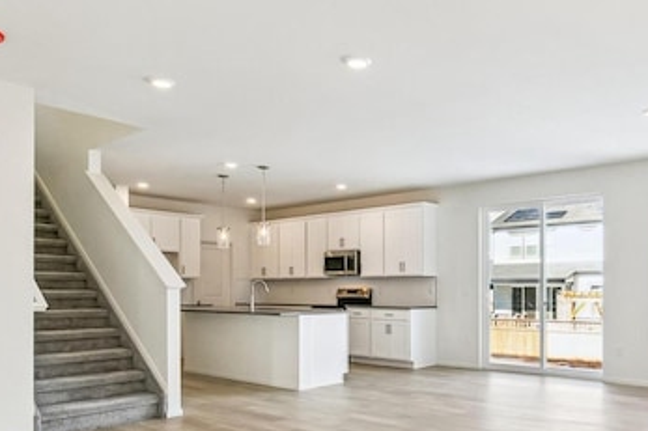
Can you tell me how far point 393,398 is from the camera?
575cm

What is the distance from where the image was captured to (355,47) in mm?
3680

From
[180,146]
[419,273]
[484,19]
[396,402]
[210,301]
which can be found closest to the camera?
[484,19]

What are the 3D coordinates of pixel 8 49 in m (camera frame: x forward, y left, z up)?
(4.11, 1.91, 1.00)

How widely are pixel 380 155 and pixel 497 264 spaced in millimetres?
2523

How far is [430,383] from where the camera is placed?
21.7ft

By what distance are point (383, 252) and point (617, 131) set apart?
4303 mm

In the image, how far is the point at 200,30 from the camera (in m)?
3.63

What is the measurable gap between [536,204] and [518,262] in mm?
836

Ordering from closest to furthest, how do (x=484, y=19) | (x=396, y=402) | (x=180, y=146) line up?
(x=484, y=19), (x=396, y=402), (x=180, y=146)

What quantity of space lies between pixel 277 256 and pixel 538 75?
23.9ft

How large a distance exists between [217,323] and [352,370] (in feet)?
6.43

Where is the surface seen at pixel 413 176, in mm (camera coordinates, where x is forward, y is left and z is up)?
(7643, -1230, 514)

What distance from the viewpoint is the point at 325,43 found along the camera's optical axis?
3666mm

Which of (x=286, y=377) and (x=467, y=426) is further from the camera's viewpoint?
(x=286, y=377)

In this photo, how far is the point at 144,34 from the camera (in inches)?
147

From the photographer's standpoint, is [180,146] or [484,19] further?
[180,146]

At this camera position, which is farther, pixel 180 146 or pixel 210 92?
pixel 180 146

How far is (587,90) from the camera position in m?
4.11

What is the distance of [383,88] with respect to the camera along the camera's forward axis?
436 cm

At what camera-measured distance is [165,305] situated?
5459mm

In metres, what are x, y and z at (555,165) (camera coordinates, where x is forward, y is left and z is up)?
(6.61, -2.80, 0.62)

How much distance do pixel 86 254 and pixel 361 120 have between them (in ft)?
11.9
